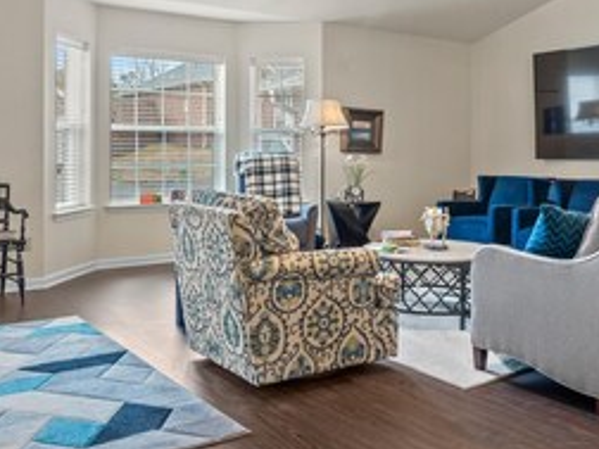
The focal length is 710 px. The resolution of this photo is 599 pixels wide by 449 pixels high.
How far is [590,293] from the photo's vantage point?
3041 mm

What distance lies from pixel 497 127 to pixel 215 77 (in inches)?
131

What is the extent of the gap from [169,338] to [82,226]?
2.54m

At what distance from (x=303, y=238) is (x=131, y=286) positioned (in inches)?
62.9

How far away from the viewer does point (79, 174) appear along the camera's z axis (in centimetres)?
669

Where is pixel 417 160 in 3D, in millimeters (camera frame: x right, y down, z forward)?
(1357, -758, 8014)

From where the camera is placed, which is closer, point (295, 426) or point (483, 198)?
point (295, 426)

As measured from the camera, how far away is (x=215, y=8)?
6.66 m

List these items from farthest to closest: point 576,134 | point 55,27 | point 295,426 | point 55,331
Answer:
point 576,134 > point 55,27 > point 55,331 > point 295,426

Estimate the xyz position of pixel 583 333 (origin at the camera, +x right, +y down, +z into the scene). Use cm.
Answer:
(125, 47, 312)

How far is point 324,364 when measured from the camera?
365 centimetres

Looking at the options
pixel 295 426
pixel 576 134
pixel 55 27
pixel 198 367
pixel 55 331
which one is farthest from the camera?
pixel 576 134

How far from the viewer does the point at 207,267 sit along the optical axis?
146 inches

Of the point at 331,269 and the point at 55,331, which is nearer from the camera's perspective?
the point at 331,269

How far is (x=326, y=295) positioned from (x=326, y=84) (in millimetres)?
3998

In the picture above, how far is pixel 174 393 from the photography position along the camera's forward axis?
3506 mm

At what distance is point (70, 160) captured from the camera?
657 centimetres

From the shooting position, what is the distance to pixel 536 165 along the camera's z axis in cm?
769

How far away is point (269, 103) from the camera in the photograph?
7.42 meters

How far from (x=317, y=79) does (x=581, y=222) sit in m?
4.25

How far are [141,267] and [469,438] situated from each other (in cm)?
463

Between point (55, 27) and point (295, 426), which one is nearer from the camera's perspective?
point (295, 426)

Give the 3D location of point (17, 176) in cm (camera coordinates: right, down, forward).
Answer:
(-228, -42, 589)
